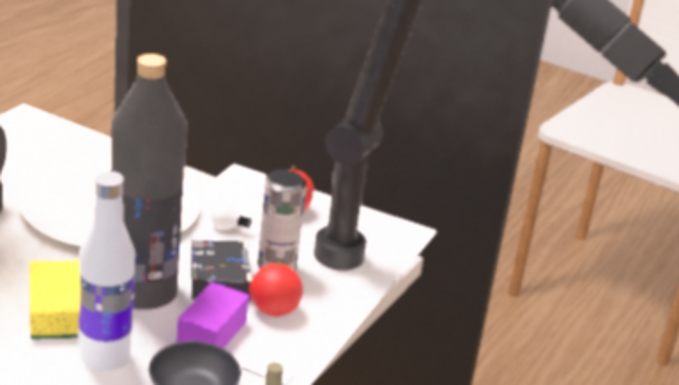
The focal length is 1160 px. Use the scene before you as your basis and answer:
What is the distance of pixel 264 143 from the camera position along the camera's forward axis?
79.05 inches

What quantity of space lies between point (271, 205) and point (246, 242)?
0.09 metres

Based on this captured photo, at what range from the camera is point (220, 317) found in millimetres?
1338

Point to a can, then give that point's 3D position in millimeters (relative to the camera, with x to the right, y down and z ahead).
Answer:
[282,218], at (-71, 32, 1443)

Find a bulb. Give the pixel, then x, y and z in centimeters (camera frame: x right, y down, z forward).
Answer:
[228, 216], at (-14.8, 3.2, 155.6)

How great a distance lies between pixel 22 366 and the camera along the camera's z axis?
1.28 m

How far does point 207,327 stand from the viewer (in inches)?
51.87

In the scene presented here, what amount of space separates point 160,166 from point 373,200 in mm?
690

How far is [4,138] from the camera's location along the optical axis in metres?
1.52

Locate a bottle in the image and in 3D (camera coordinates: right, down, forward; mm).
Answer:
(151, 181), at (-213, -13, 1309)

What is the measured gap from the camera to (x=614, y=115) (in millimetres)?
2878

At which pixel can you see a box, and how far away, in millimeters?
[220, 265], 1446 millimeters

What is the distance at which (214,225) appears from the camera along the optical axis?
1565mm

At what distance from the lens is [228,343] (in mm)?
1361

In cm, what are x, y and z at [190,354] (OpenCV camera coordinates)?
(-16.8, 18.3, 130.8)

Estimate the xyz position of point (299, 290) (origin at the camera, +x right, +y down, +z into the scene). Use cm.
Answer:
(-4.8, 11.7, 140.0)
